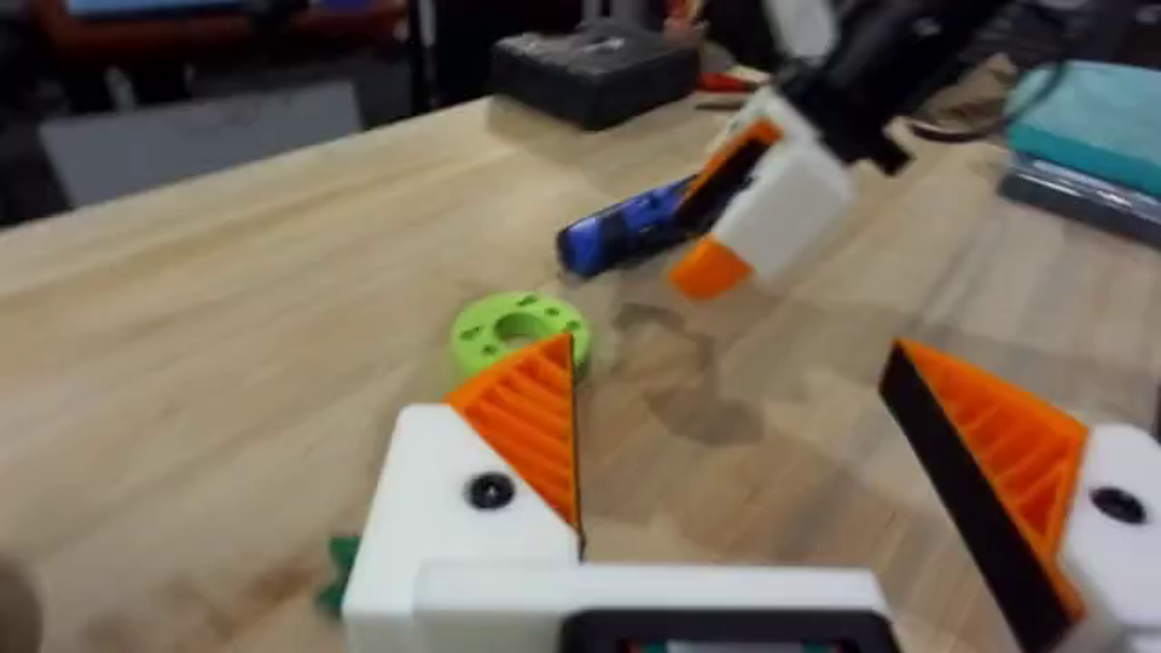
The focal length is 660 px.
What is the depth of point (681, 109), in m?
0.821
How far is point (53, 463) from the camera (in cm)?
33.3
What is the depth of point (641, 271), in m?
0.527
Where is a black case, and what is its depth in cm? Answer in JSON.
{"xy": [594, 75], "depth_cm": 71.5}
